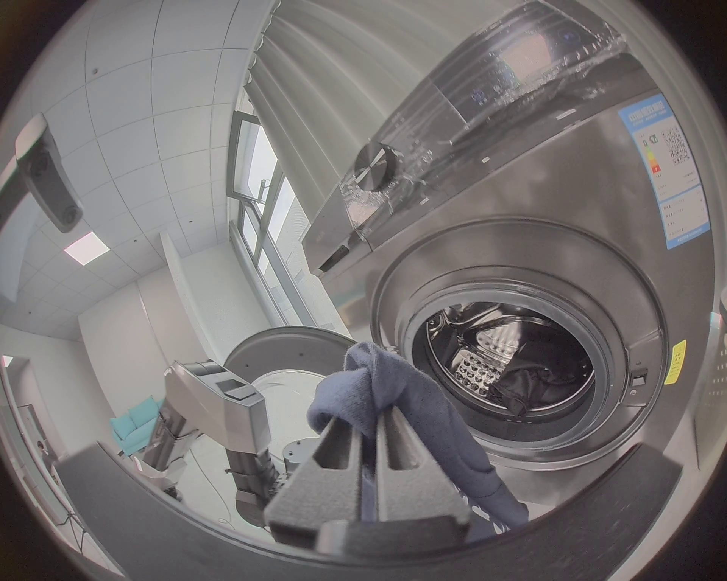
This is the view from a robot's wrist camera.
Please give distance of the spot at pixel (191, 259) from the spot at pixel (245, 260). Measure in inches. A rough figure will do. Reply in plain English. Taking depth into account, the spot at pixel (191, 259) and the spot at pixel (245, 260) are 49 inches apart.
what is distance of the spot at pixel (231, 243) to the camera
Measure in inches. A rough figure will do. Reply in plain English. Looking through the camera, the spot at pixel (231, 243) is about 145 inches away.
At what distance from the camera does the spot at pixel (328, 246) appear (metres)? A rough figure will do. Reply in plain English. The range from the camera to the spot at pixel (328, 246) is 0.34 metres.
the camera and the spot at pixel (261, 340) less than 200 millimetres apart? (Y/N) N
